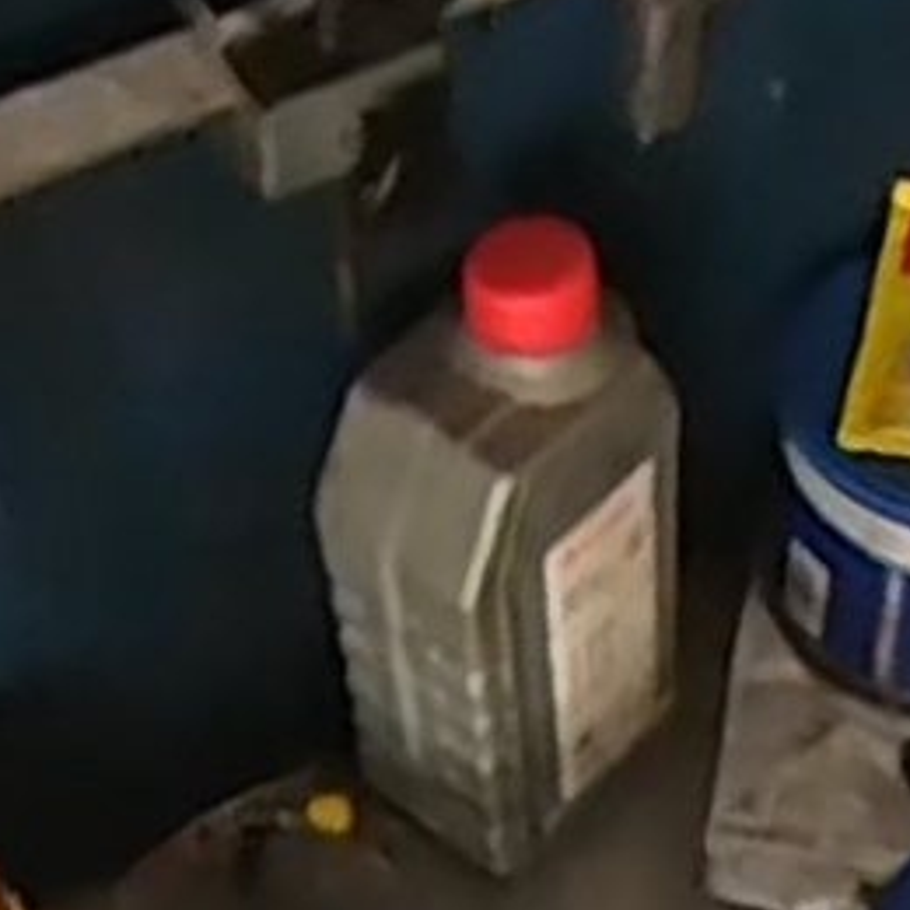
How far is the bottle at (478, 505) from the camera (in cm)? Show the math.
Endpoints: (502, 220), (502, 876)
Physical size: about 16.6 cm
Apparent size = 876 - 220 = 656 px
Focal length: about 2370 px
Distance from the camera = focal length * physical size / apparent size = 2370 * 16.6 / 656 = 60.0 cm
